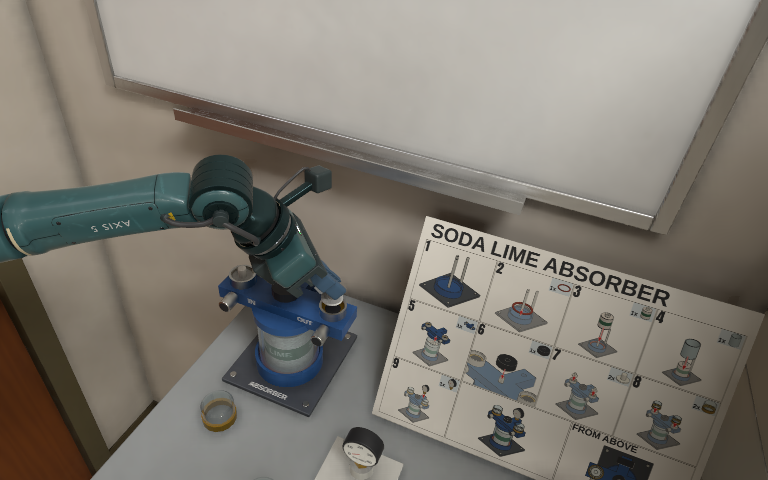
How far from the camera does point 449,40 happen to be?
0.64m

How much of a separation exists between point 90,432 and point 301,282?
1.06 metres

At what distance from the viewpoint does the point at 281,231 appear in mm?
571

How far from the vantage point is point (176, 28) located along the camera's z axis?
2.555 ft

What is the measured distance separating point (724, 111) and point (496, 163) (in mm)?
259

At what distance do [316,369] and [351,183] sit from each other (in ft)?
0.96

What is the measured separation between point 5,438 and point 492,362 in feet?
3.44

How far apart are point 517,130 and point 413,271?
23.3cm

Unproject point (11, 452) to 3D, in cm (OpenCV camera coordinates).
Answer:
(-79.8, 45.5, 112.6)

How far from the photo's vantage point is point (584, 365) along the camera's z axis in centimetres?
67.8

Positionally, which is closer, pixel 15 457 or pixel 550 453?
pixel 550 453

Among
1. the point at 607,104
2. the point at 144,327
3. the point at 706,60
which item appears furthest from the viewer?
the point at 144,327

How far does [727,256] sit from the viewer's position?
0.67 meters

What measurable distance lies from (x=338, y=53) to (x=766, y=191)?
54.7 cm

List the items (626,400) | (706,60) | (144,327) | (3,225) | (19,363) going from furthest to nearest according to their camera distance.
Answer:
1. (144,327)
2. (19,363)
3. (626,400)
4. (706,60)
5. (3,225)

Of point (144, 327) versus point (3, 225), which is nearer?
point (3, 225)

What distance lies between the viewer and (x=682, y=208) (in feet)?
2.15

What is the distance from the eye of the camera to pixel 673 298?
642 millimetres

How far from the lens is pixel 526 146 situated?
26.57 inches

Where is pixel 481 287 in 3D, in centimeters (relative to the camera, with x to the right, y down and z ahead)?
(13.1, 6.4, 70.8)

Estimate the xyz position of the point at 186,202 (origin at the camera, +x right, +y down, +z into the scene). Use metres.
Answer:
(-0.196, -0.037, 0.521)

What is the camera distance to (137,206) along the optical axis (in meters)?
0.52

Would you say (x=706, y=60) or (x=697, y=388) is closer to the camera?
(x=706, y=60)
